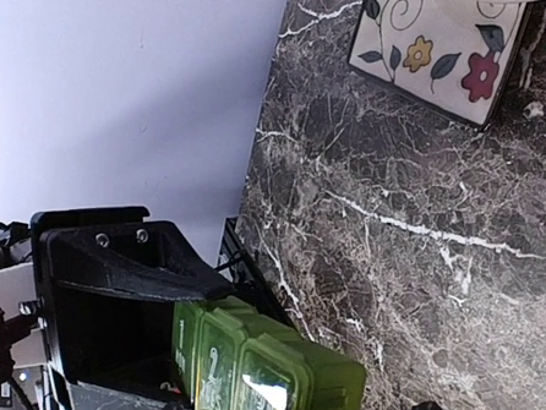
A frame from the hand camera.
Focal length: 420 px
From the spot at (238,61) to the flowered tile at (440,45) it is 17 inches.
Looking through the camera, the flowered tile at (440,45) is about 12 inches away.
The camera sees the spot at (422,337) at a depth of 13 inches.
From the viewpoint of this photo, the spot at (216,99) is 28 inches away.
The straight-line distance between the spot at (216,99) and the spot at (198,245) is 11 inches.
Of the spot at (198,245) and the spot at (276,296), the one nearer the lens is the spot at (276,296).
In the real scene, the spot at (422,337) and the spot at (294,9) are separated by 20 inches, point to point.
